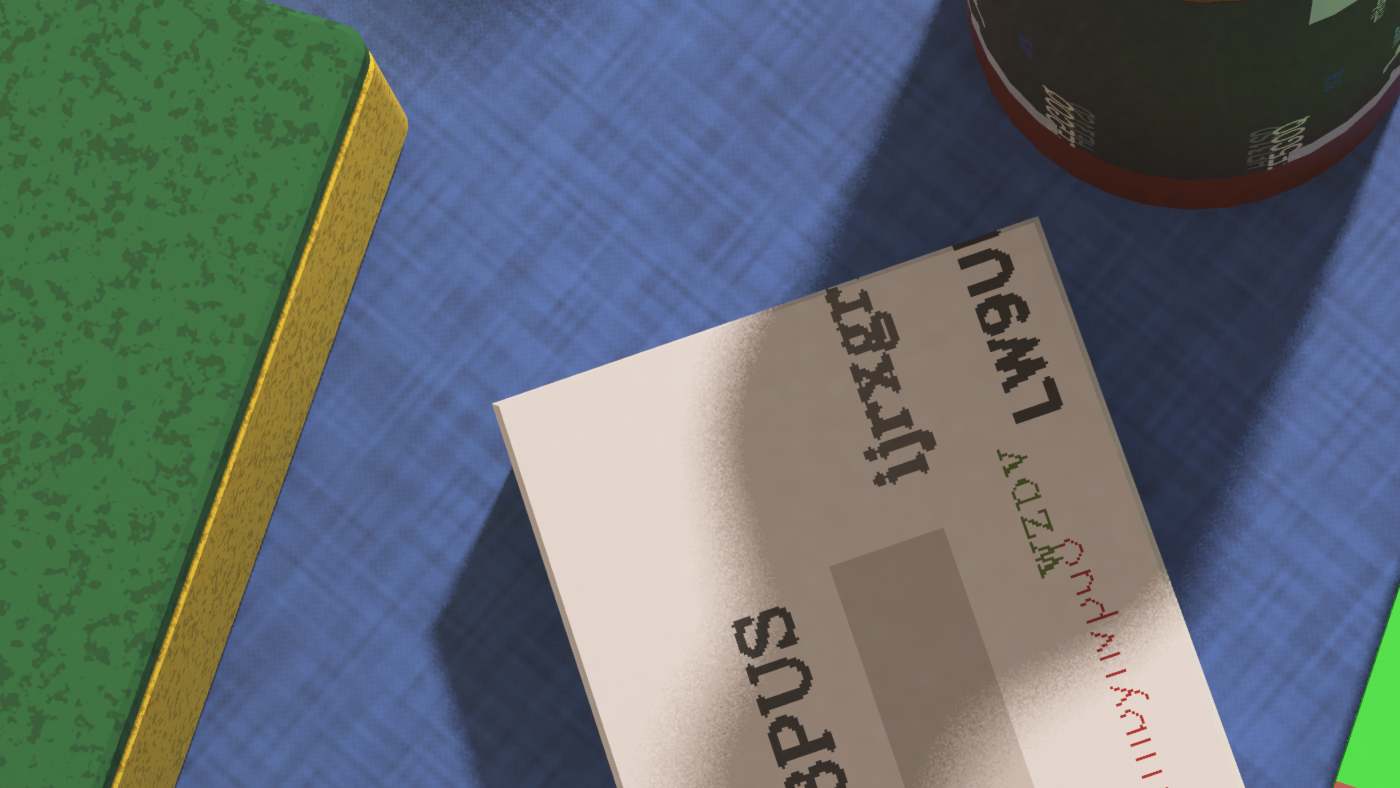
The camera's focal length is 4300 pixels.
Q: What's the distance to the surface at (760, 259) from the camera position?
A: 0.562 m
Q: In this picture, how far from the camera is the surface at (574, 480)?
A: 0.528 m
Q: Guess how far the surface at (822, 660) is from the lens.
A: 0.521 m
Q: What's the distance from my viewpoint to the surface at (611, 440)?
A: 0.529 m
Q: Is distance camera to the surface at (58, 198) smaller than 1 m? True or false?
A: true
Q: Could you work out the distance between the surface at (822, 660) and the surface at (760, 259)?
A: 0.065 m
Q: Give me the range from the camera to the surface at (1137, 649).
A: 0.517 m
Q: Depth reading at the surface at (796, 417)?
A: 0.527 m
